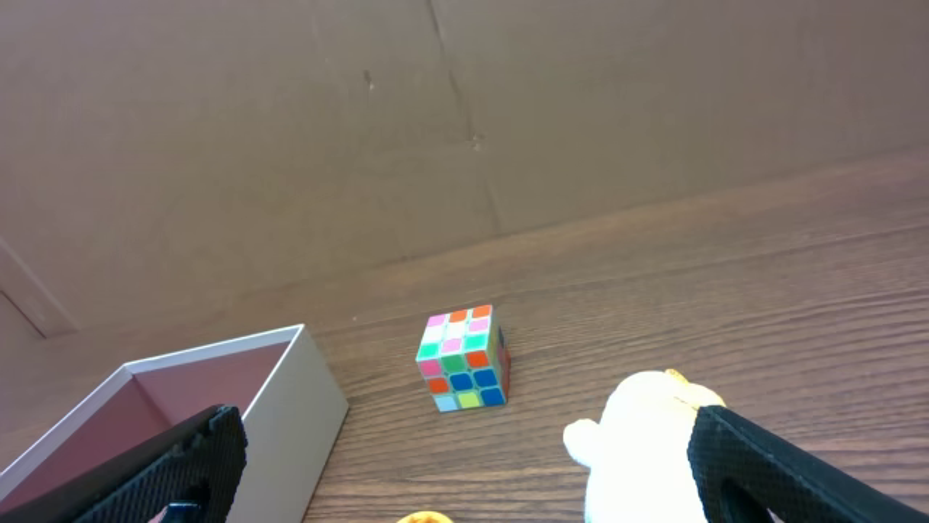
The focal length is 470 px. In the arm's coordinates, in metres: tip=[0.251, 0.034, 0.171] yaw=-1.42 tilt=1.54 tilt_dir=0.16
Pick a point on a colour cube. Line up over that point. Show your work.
Colour cube: at (462, 358)
Spot straight below the gripper: below the picture
Gap right in the picture: about -0.043 m
Gap up in the picture: about 0.205 m
Picture right, in the arm's axes = (cos(yaw), sin(yaw)) = (cos(-1.42), sin(-1.42)) = (0.150, -0.989)
Picture up, in the arm's axes = (-sin(yaw), cos(yaw)) = (0.989, 0.150)
Move = gap right * picture right + gap up * picture up = -0.043 * (0.150, -0.989) + 0.205 * (0.989, 0.150) = (0.196, 0.073) m
New position = tip + move = (0.251, 0.034) + (0.196, 0.073) = (0.447, 0.107) m
Length of the move = sqrt(0.196^2 + 0.073^2) = 0.209 m
Already lined up (within 0.02 m)? 0.209 >= 0.02, so no
